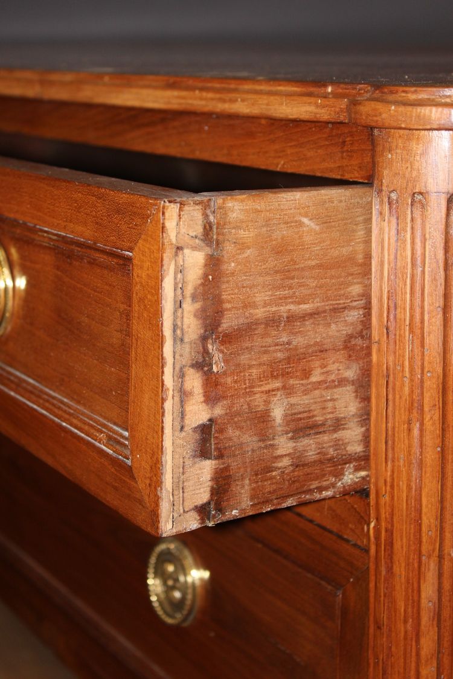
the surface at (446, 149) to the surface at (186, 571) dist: 0.31 m.
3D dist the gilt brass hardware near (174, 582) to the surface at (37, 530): 0.22 m.
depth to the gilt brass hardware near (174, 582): 0.78 m.
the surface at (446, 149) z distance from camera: 0.56 m.
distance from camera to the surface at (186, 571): 0.77 m.
